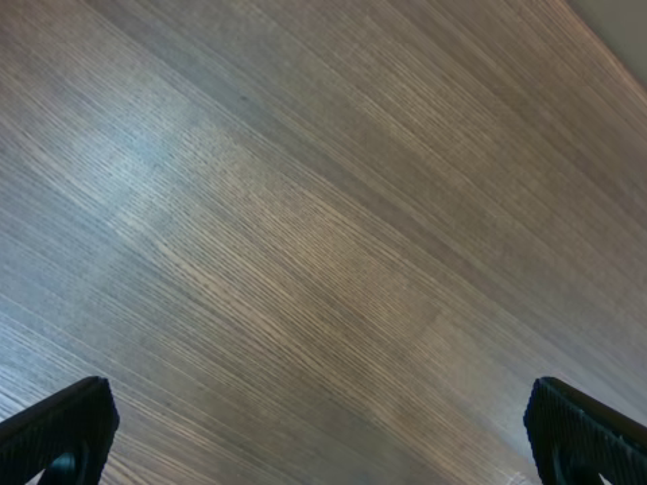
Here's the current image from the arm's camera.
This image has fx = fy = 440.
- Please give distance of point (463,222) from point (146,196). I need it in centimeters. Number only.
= 24.0
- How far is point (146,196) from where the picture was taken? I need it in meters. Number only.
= 0.297
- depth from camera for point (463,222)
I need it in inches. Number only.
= 13.9
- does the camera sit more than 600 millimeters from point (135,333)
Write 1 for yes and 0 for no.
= 0
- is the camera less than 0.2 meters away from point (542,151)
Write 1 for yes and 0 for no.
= 0
